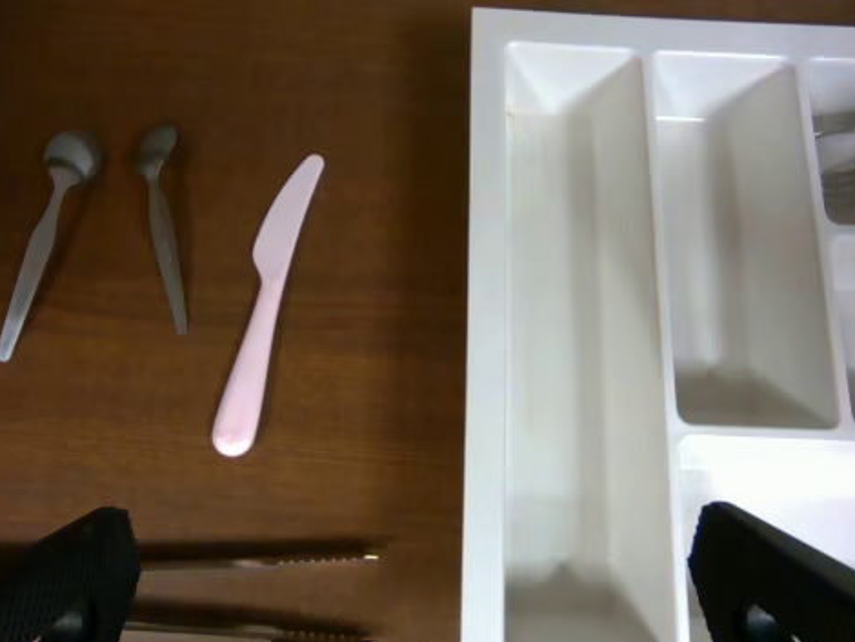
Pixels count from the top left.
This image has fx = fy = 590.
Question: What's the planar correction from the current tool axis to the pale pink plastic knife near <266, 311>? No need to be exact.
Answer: left 80 mm and down 59 mm

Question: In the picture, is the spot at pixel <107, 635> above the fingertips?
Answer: no

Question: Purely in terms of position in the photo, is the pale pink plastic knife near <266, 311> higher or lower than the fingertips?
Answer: higher

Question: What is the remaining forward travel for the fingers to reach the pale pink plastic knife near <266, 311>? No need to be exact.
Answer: 218 mm

